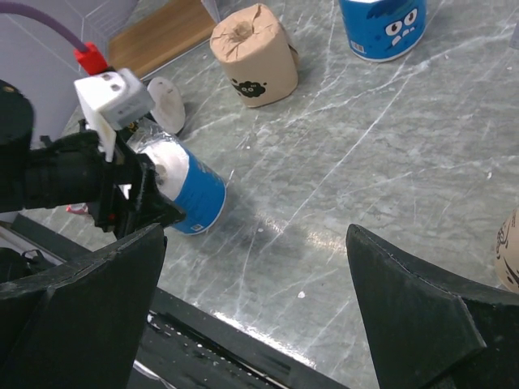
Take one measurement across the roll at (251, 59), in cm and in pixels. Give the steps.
True span ≈ 10.5 cm
Edges: (226, 74), (289, 38)
Apparent span = sqrt((289 - 226)^2 + (74 - 38)^2) = 73 px
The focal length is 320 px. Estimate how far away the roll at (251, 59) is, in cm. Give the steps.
Depth = focal length * true span / apparent span = 320 * 10.5 / 73 = 46.0 cm
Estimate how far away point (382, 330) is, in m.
0.103
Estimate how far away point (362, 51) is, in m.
0.477
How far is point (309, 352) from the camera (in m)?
0.373
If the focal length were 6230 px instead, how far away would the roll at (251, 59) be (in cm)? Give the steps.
Depth = focal length * true span / apparent span = 6230 * 10.5 / 73 = 896.1 cm
